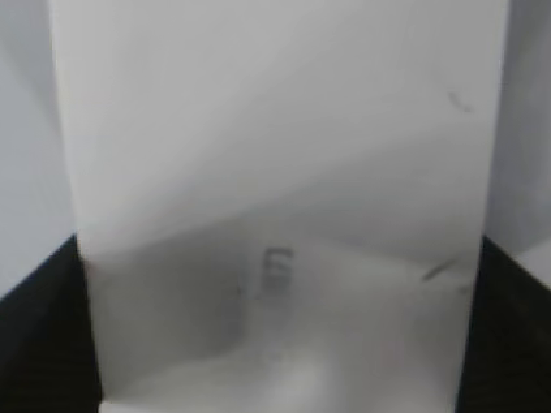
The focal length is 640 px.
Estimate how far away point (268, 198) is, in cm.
9.1
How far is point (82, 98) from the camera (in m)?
0.089
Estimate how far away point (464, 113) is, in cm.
8.7
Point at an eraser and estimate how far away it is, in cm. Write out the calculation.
Pixel: (280, 100)
Opposite edges: (65, 153), (491, 153)
Size in the image = 491 - 65 = 426 px
Real size ≈ 6.0 cm
Distance = focal length * real size / size in the image = 640 * 6.0 / 426 = 9.0 cm
